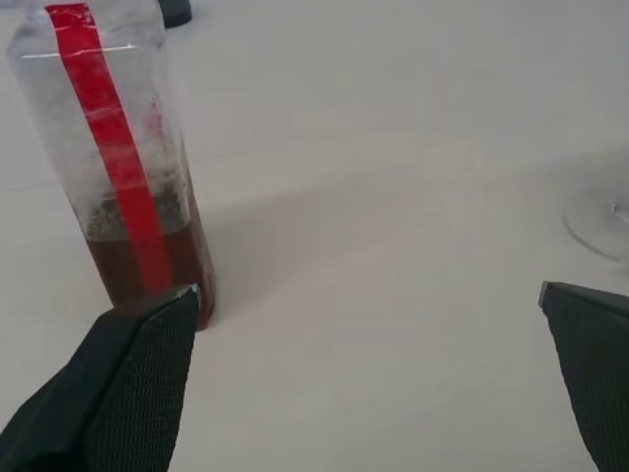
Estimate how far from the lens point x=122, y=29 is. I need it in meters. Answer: Somewhere near 0.158 meters.
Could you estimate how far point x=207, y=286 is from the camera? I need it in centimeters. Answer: Looks like 23.0 centimeters.
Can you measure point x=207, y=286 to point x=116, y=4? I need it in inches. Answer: Just about 4.6 inches.
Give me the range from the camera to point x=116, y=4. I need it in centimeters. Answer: Roughly 15.7 centimeters.
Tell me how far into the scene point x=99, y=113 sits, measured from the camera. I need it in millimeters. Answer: It's 164 millimeters away.
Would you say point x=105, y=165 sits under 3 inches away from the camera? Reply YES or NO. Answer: NO
